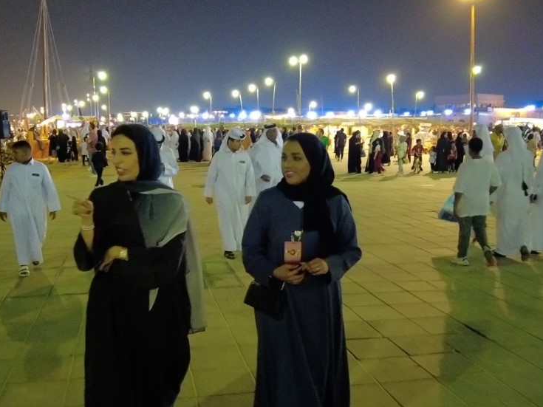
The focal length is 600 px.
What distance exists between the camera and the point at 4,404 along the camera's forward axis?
373cm

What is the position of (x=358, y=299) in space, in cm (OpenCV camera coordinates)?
(89, 98, 620)

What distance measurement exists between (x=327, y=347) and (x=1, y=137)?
16503 mm

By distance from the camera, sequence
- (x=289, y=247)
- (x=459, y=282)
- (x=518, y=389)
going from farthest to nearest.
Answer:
1. (x=459, y=282)
2. (x=518, y=389)
3. (x=289, y=247)

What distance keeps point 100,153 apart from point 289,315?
15.0 m

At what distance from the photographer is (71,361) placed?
445 centimetres

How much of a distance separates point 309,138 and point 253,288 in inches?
29.9

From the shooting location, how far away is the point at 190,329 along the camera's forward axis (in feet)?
10.2

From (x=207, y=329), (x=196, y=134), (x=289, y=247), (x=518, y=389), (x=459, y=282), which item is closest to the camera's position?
(x=289, y=247)

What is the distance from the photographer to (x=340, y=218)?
2944 mm

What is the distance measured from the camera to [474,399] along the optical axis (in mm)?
3929

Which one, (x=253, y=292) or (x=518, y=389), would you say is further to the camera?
(x=518, y=389)

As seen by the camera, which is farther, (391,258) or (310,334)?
(391,258)

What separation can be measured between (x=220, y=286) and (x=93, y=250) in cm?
397

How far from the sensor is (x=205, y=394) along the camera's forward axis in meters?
3.94

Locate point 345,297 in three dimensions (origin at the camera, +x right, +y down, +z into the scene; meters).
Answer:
(0.76, 0.97, 6.25)

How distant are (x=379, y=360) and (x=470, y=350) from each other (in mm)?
787

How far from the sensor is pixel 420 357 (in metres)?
4.63

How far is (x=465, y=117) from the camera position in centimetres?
7683

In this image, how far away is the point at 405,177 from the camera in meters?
21.1

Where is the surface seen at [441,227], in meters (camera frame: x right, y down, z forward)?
(2.96, 0.43, 10.69)

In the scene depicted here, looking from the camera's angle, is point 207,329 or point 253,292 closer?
point 253,292

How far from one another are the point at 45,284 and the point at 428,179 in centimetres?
1602
